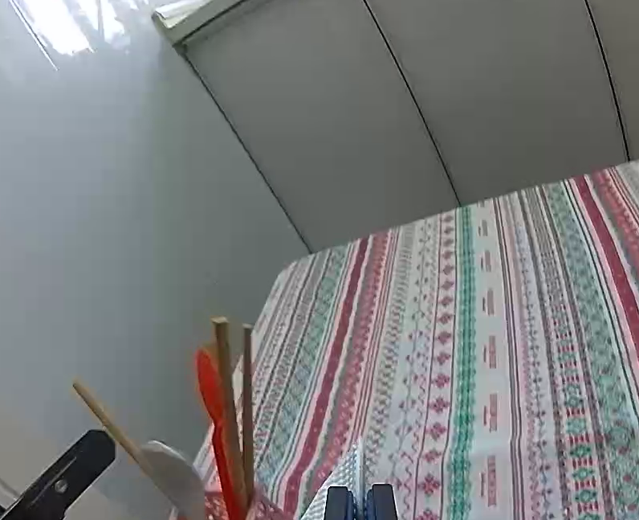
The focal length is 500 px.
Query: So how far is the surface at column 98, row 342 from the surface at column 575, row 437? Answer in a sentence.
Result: The real-world distance between the surface at column 98, row 342 and the surface at column 575, row 437 is approximately 62.4 centimeters.
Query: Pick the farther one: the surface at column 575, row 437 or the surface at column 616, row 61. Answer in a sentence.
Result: Of the surface at column 575, row 437 and the surface at column 616, row 61, the one sitting further away is the surface at column 616, row 61.
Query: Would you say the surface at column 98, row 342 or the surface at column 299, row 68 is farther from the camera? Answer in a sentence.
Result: Between the surface at column 98, row 342 and the surface at column 299, row 68, the one lying at greater depth is the surface at column 299, row 68.
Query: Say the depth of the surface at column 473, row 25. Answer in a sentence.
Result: The surface at column 473, row 25 is at a depth of 86.7 centimeters.
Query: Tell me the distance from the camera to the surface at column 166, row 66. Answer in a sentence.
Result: The camera is separated from the surface at column 166, row 66 by 97.9 centimeters.
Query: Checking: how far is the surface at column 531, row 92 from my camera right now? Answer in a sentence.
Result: From the viewpoint of this photo, the surface at column 531, row 92 is 91.1 centimeters away.
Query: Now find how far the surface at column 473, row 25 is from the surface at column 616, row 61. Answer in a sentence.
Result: Measured in 3D, the distance from the surface at column 616, row 61 to the surface at column 473, row 25 is 29.6 centimeters.
